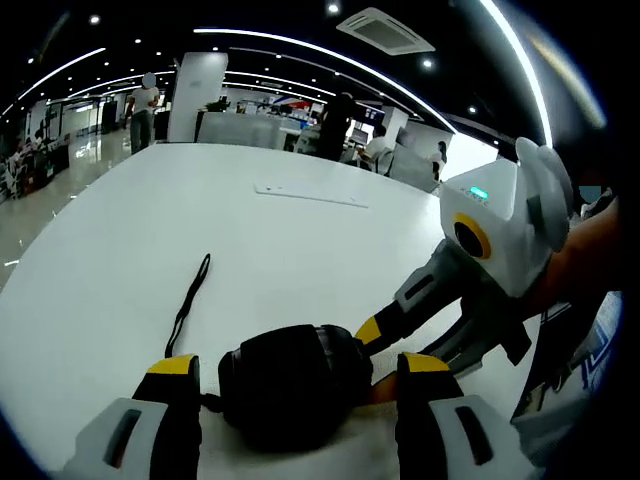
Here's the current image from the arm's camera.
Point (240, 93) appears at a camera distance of 485 cm.
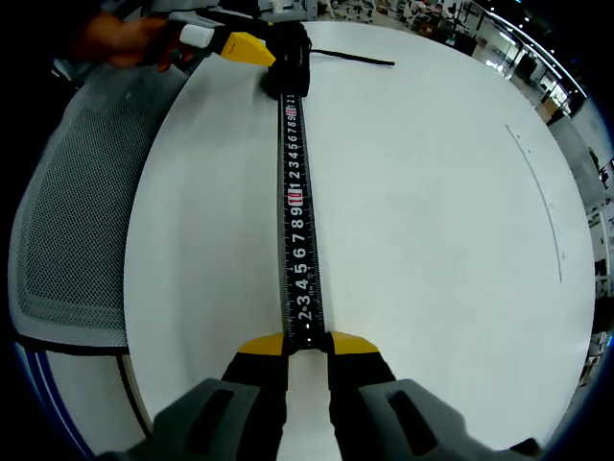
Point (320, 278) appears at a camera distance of 14 cm.
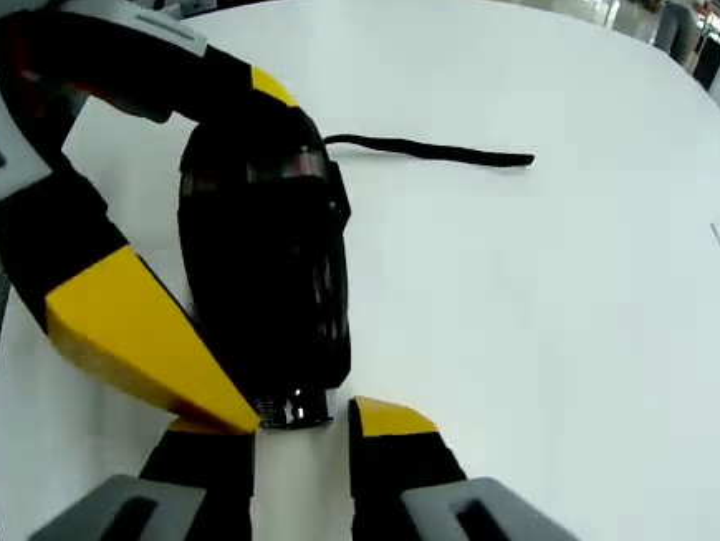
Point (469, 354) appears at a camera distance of 15 cm.
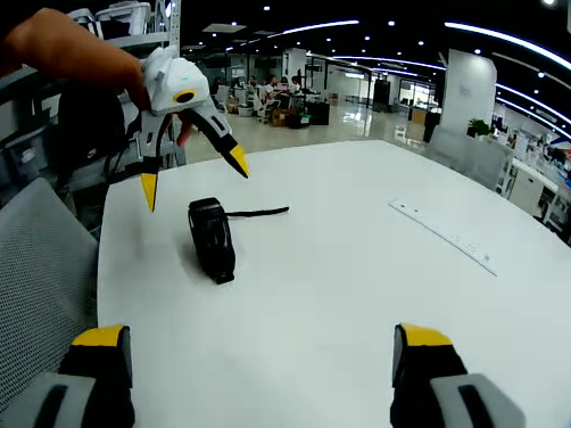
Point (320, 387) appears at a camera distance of 19 cm.
